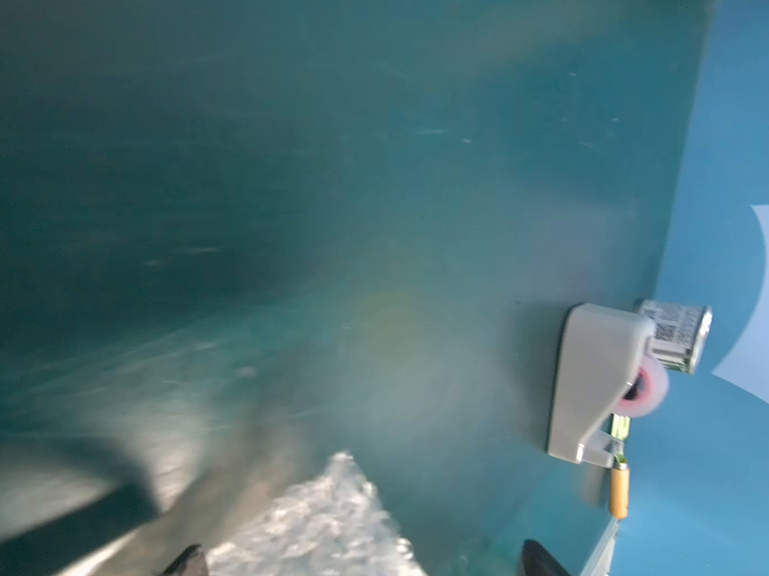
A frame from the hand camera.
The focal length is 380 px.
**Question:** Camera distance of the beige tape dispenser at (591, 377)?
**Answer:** Around 278 millimetres

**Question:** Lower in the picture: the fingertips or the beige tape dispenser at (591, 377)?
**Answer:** The fingertips

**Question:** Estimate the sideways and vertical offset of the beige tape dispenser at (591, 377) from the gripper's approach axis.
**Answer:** Right 166 millimetres / down 77 millimetres

